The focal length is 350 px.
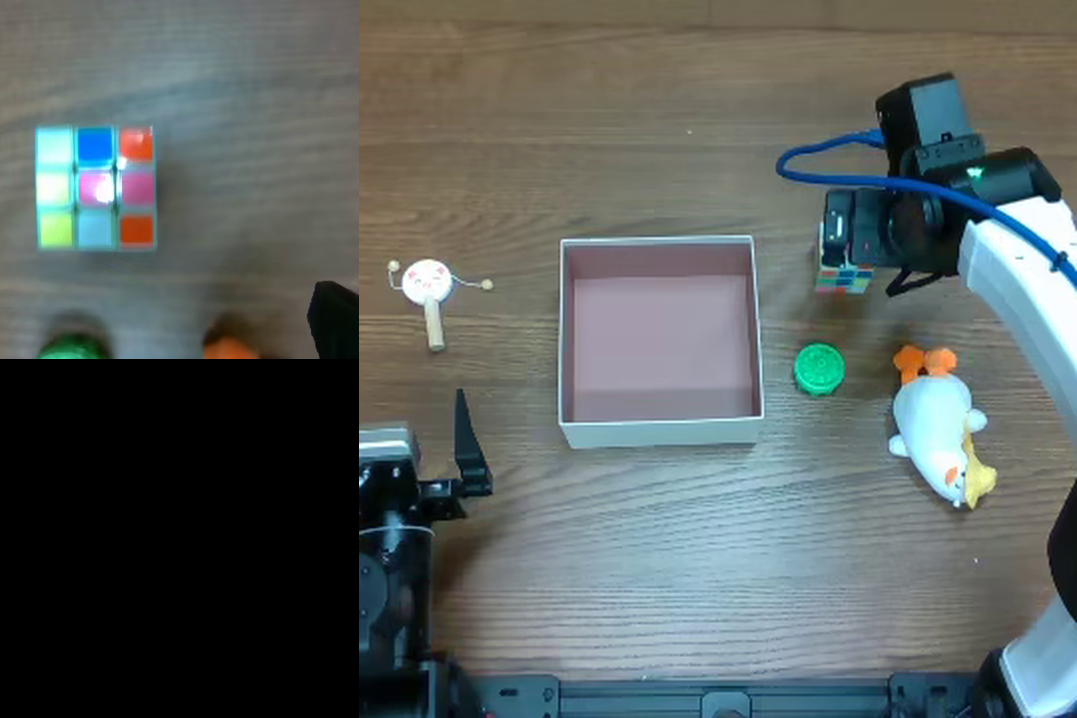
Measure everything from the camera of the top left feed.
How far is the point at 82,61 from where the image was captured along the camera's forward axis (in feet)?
0.681

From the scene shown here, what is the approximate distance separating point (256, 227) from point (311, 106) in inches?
3.14

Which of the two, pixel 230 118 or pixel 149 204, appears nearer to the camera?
pixel 149 204

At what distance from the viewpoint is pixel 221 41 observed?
0.213m

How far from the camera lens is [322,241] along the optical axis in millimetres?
224

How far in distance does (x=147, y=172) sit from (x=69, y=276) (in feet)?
0.336

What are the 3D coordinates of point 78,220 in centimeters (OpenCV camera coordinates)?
(-4.6, 1.9, 15.7)

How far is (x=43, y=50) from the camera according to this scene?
20.6cm

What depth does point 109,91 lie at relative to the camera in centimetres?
21.0

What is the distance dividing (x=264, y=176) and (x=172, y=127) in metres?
0.063

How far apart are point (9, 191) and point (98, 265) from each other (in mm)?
72

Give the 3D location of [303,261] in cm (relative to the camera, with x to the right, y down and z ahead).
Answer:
(7.4, 5.0, 22.4)

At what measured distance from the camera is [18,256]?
0.212 m

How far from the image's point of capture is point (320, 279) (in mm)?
226

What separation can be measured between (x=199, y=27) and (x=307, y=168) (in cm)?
10.6

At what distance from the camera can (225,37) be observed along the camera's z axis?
8.38 inches

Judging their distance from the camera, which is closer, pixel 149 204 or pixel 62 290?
pixel 149 204

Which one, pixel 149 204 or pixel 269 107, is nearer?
pixel 149 204

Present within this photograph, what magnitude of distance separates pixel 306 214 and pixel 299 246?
2.0cm

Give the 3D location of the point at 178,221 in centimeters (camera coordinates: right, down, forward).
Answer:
(-0.1, 2.6, 21.8)

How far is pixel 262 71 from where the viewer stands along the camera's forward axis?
0.707 ft
